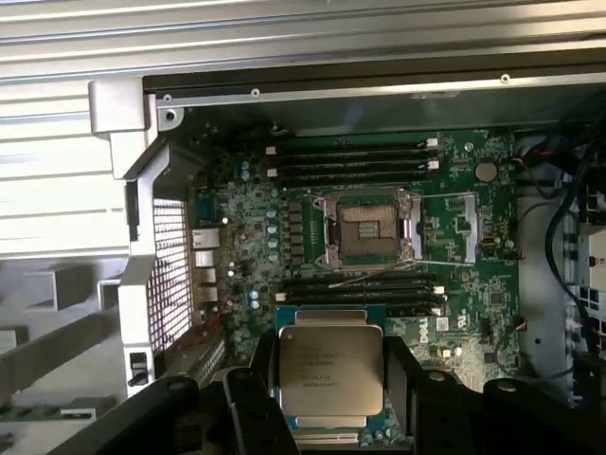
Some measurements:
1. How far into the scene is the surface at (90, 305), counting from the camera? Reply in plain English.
About 38.4 cm from the camera.
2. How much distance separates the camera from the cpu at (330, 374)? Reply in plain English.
Depth: 13.6 cm.
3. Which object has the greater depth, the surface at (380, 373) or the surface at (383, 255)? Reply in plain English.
The surface at (383, 255), I'd say.
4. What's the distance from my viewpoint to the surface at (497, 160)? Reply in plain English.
Its depth is about 35.3 cm.
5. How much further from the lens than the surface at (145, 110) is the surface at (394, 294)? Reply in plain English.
Depth difference is 14.6 cm.
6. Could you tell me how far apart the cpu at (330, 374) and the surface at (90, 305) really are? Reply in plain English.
Around 34.0 cm.
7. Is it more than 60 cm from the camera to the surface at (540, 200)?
No
